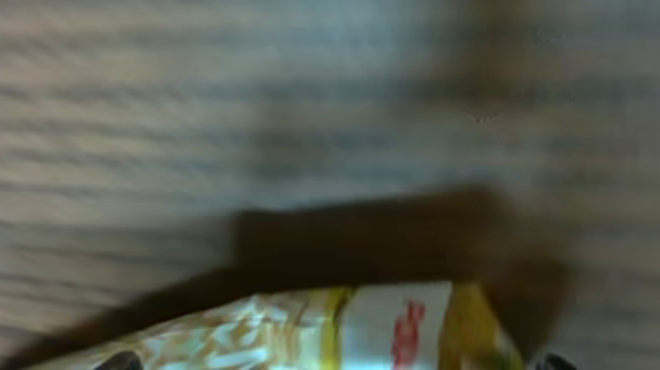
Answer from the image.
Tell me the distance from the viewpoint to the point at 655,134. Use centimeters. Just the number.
10.6
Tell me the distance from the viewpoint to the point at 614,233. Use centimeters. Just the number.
11.4
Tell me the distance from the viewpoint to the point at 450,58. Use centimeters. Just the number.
10.7
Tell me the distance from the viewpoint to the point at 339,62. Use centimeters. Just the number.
11.1
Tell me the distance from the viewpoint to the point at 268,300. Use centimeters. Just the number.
11.5
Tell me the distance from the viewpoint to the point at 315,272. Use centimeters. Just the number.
12.8
